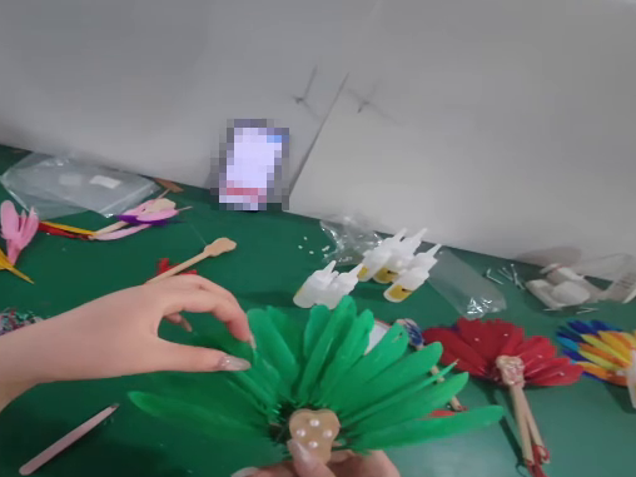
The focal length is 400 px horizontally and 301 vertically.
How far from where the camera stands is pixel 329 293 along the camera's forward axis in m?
0.483

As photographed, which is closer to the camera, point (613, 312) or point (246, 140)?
point (246, 140)

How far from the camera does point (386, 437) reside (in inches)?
8.75

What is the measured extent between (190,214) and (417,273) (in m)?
0.346

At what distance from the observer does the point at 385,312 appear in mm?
572

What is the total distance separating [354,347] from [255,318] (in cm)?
6.1

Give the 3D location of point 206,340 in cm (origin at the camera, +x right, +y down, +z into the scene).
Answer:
(-6.7, 8.1, 22.3)

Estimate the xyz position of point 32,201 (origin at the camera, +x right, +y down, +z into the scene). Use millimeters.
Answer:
(-390, -70, 513)

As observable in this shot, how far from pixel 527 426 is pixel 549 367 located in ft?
0.356

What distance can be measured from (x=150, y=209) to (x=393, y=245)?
0.355 meters

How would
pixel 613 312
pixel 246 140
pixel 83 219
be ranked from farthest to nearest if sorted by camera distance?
pixel 613 312
pixel 246 140
pixel 83 219

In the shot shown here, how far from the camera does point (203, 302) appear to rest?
20.7cm

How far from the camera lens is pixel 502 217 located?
0.707m

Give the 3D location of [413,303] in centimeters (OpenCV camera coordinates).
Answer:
(13.9, 13.1, 60.0)

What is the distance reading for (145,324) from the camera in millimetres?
179

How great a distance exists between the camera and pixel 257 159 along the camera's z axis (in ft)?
1.992

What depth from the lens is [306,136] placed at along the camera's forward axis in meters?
0.590

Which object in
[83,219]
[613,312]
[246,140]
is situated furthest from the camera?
[613,312]

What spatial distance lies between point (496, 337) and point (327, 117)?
438mm

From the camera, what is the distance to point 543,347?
0.549 metres

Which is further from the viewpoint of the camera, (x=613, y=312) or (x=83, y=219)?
(x=613, y=312)

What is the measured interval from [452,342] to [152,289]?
435 mm

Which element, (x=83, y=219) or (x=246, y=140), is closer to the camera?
(x=83, y=219)
